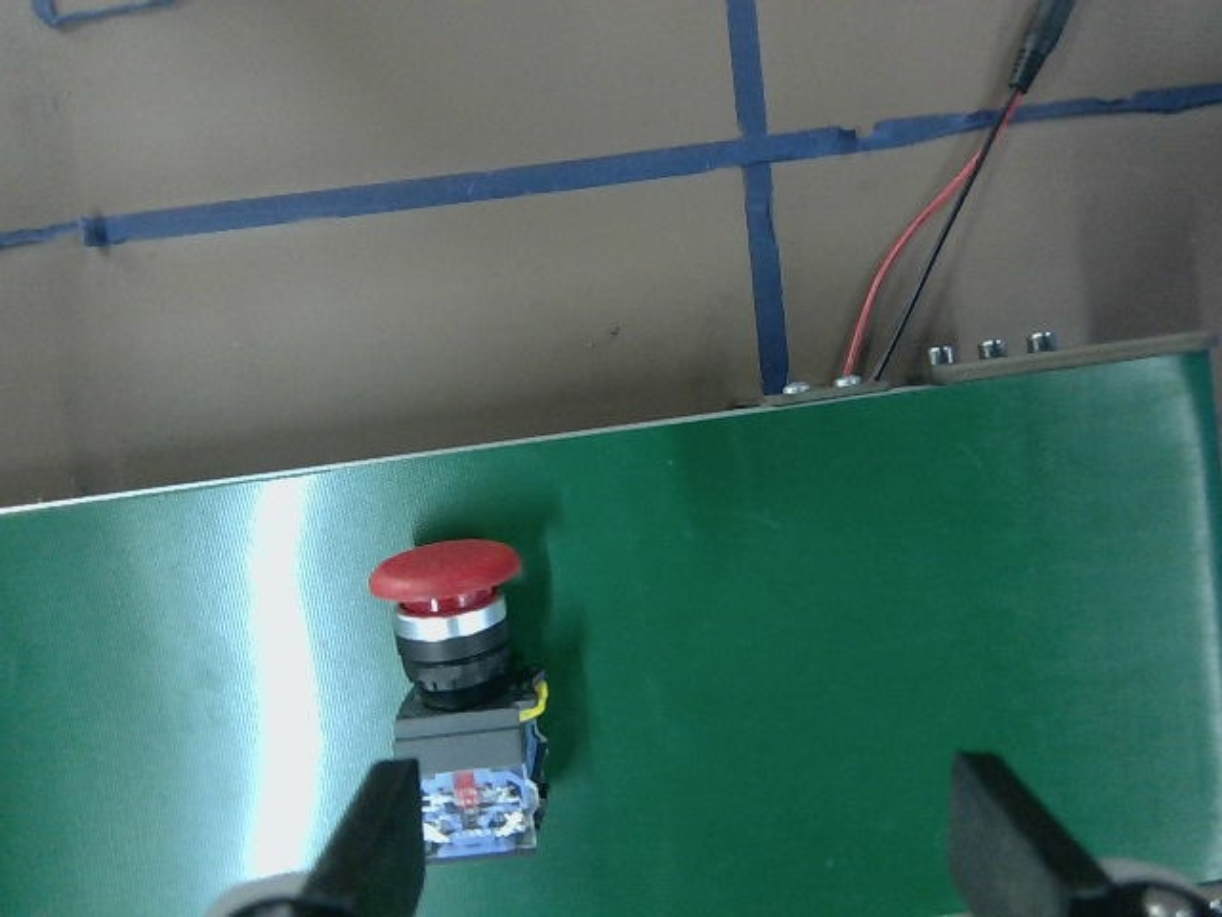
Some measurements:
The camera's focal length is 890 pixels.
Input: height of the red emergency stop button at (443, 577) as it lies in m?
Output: Its top is 0.02 m up.
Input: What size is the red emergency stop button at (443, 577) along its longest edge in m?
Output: Around 0.04 m long.
